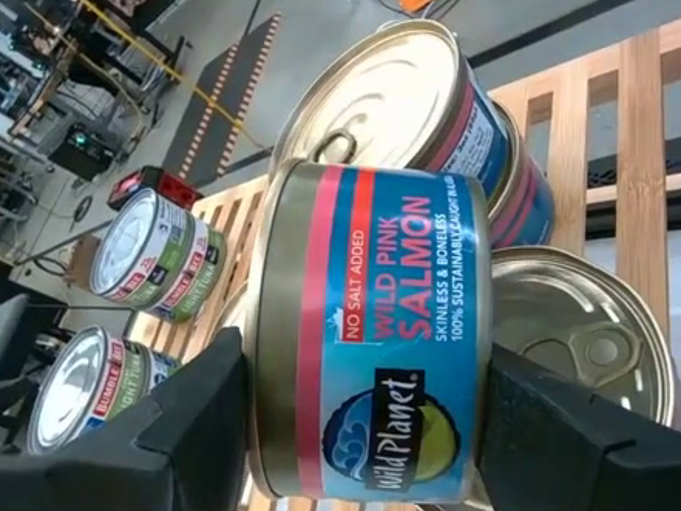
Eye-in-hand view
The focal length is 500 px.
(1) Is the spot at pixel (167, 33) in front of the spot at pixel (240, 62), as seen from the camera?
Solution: no
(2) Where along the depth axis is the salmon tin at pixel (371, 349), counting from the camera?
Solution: 0.09 meters
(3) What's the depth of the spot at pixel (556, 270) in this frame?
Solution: 0.15 meters
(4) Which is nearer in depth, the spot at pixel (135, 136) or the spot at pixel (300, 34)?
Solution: the spot at pixel (300, 34)
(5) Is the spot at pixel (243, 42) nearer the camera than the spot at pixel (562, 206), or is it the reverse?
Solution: the spot at pixel (562, 206)
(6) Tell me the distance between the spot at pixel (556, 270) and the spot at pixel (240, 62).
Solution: 3.50 meters
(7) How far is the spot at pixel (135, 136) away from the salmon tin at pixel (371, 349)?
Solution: 4.47 meters
